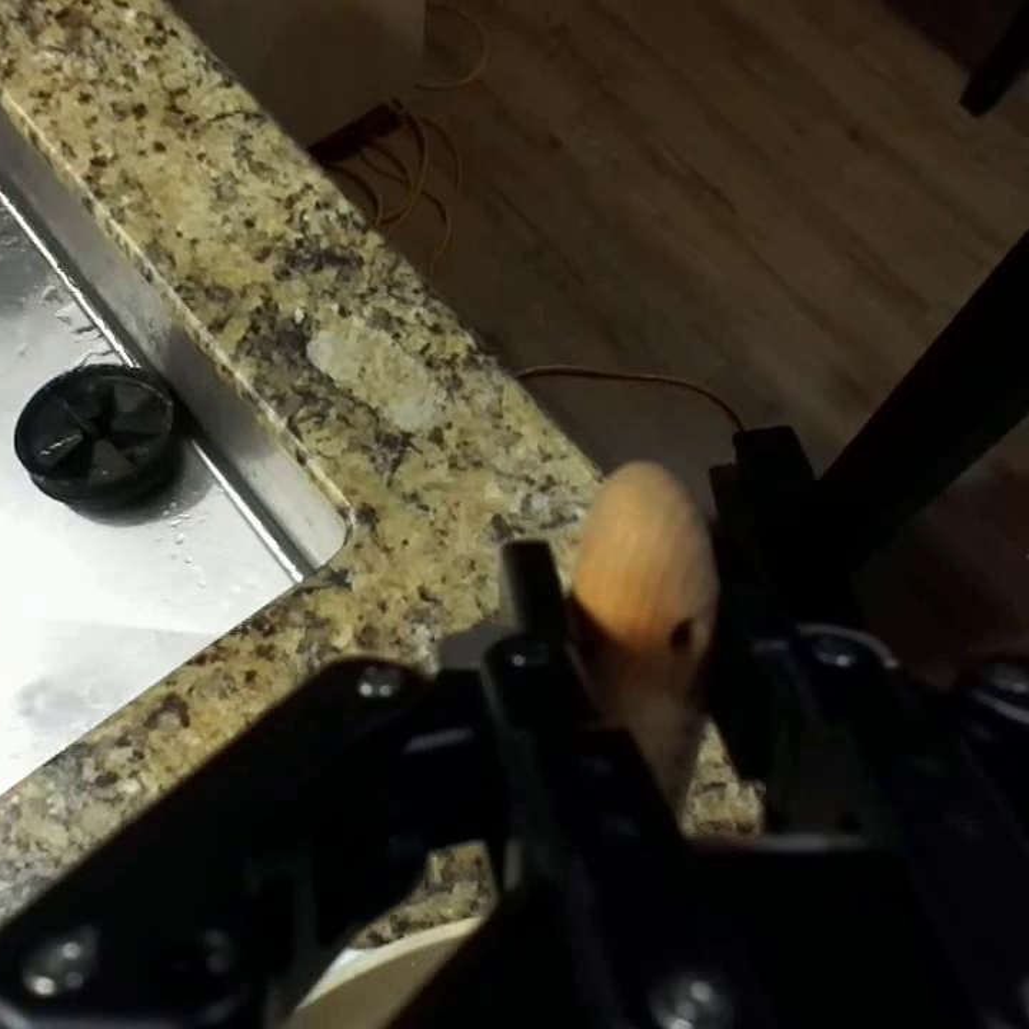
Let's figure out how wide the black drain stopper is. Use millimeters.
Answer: 84
